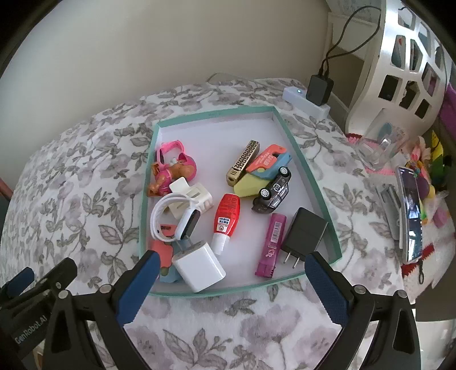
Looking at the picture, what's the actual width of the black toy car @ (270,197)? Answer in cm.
2.6 cm.

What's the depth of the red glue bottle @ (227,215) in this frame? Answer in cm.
20.3 cm.

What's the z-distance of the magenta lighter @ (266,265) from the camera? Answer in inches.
7.2 in.

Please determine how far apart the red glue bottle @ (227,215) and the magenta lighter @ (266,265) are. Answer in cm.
7.3 cm.

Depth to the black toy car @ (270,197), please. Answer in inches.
7.8 in.

